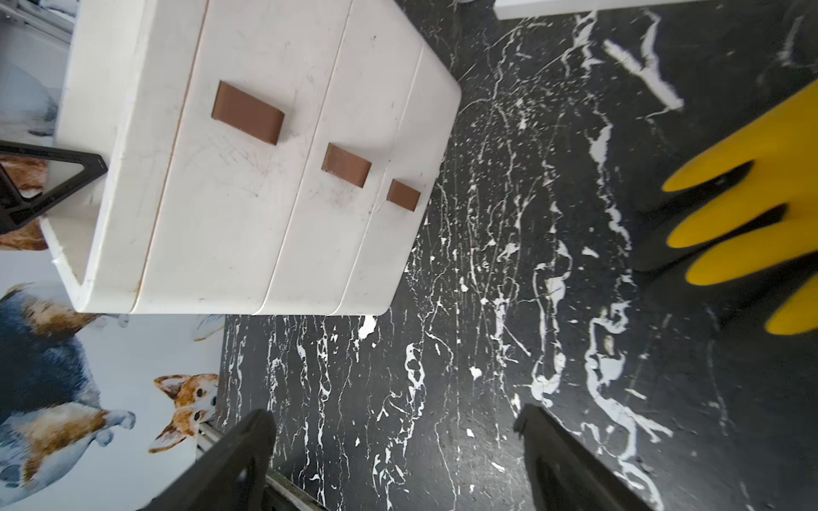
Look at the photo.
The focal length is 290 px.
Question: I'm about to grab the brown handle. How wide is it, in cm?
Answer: 2.1 centimetres.

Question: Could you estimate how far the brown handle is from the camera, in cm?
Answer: 17.4 centimetres.

